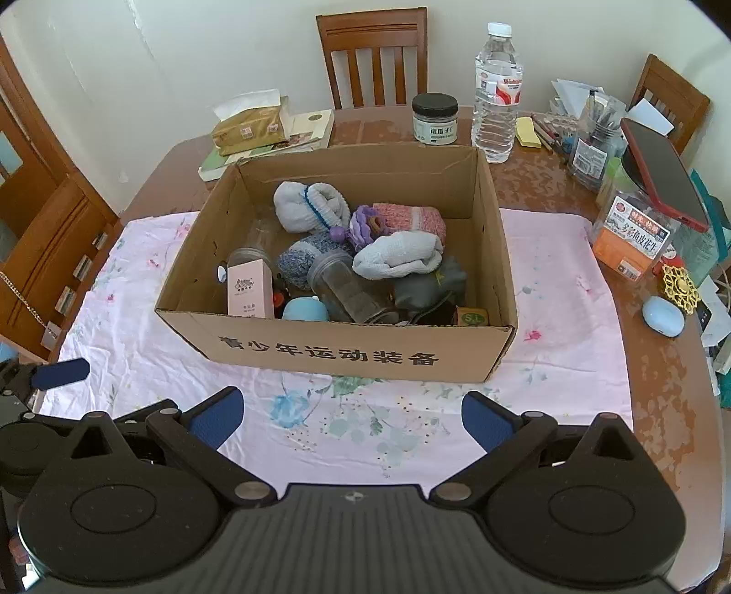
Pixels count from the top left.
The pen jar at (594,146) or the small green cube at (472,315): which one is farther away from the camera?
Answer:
pen jar
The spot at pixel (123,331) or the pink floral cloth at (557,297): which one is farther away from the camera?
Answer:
spot at pixel (123,331)
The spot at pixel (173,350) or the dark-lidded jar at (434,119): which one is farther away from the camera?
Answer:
dark-lidded jar at (434,119)
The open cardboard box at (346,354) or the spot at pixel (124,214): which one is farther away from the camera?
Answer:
spot at pixel (124,214)
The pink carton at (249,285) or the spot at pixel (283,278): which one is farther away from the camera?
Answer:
spot at pixel (283,278)
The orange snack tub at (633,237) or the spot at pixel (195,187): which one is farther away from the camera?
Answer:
spot at pixel (195,187)
